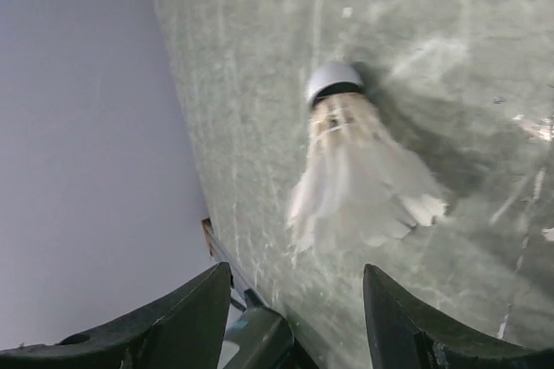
Operator: Which way is the shuttlecock from the gripper, left or right?
Robot: Right
Operator: How far in the gripper's pointing direction does the shuttlecock lie beyond the fingertips?
Robot: Approx. 1.1 cm
